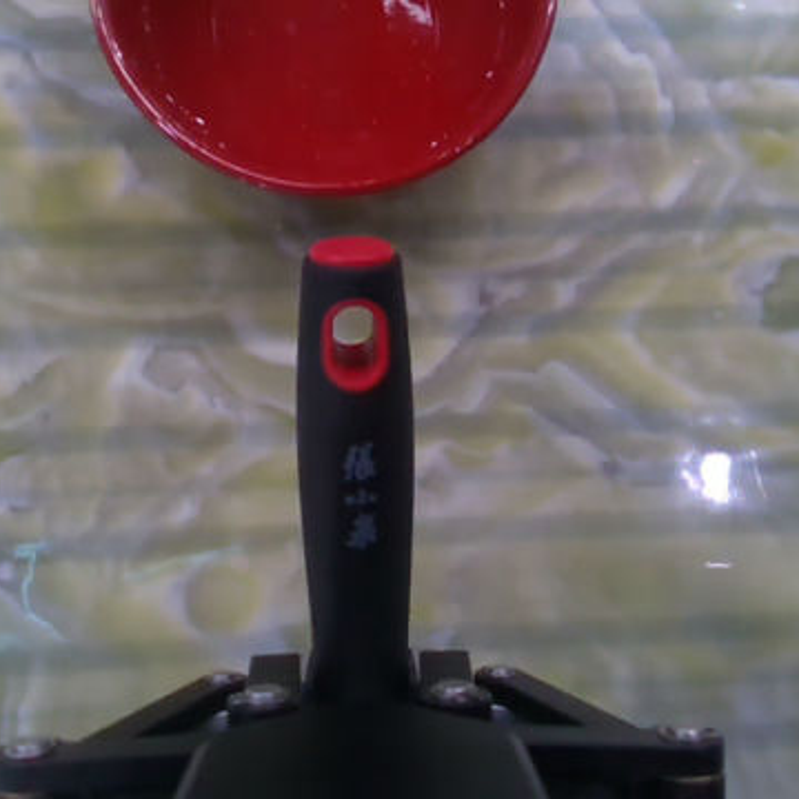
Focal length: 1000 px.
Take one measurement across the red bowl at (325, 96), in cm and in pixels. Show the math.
True size ≈ 13.1 cm
Edge pixels: (134, 97), (518, 97)
Size in the image = 518 − 134 = 384 px
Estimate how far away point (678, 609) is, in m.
0.381
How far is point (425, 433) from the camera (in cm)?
38.5
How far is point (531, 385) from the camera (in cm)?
38.9
